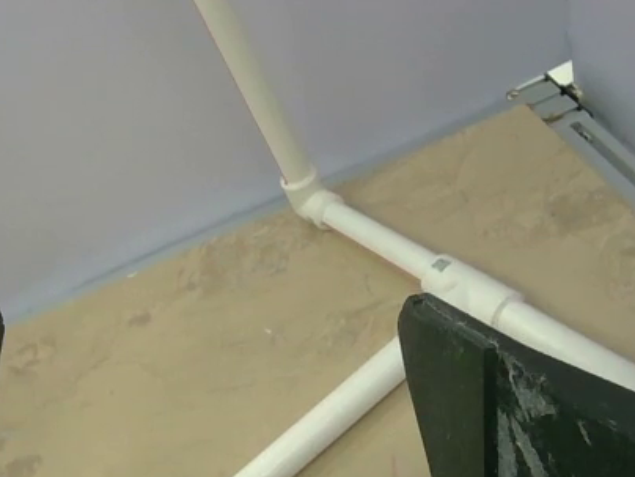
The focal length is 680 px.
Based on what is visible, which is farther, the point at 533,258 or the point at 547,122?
the point at 547,122

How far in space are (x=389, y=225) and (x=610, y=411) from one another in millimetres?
514

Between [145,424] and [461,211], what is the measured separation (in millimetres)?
311

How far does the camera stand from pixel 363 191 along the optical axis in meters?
0.65

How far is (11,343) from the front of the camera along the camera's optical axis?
657 millimetres

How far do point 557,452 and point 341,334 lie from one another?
449mm

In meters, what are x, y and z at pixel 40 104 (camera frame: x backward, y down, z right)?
(-0.585, -0.121, -0.250)

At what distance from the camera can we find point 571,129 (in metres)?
0.63

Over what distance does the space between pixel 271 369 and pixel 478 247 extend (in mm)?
186

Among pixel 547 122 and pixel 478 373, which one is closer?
pixel 478 373

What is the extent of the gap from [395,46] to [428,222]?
16.7 cm

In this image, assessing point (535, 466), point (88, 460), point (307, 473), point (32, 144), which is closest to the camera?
point (535, 466)

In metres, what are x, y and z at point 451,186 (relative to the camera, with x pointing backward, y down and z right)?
(-0.614, -0.045, 0.113)

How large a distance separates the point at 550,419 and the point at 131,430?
49.2cm

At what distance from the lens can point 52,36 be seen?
550mm

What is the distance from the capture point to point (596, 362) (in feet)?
1.41

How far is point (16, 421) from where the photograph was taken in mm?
577

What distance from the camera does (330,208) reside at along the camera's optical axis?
600mm

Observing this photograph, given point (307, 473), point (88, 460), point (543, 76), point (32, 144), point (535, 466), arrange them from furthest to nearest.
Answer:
point (543, 76), point (32, 144), point (88, 460), point (307, 473), point (535, 466)

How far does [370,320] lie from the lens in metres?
0.54

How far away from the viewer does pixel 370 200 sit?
633mm

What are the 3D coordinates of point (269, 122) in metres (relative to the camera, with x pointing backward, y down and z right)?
(-0.558, -0.095, -0.041)

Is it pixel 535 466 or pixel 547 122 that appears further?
pixel 547 122
